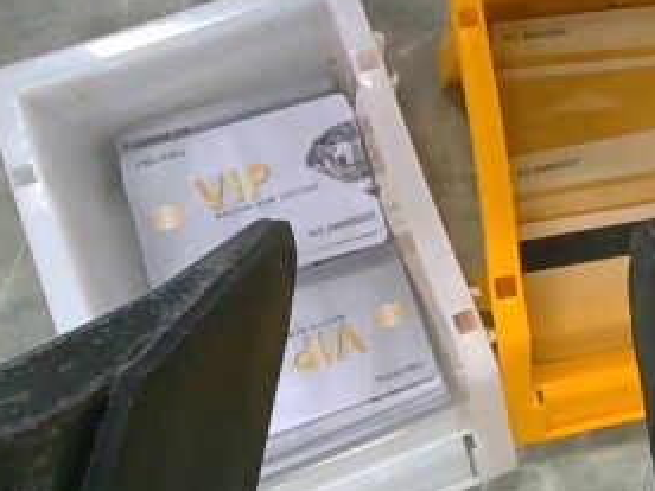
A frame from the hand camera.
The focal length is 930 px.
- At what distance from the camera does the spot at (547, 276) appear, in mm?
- 348 mm
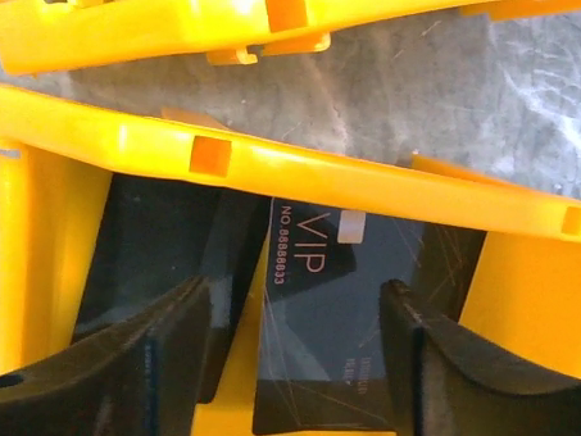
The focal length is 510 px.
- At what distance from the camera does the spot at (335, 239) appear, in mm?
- 152 mm
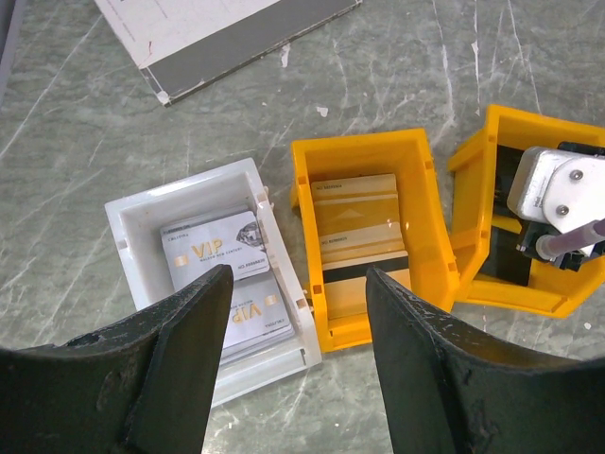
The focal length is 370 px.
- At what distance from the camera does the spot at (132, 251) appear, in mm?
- 279 mm
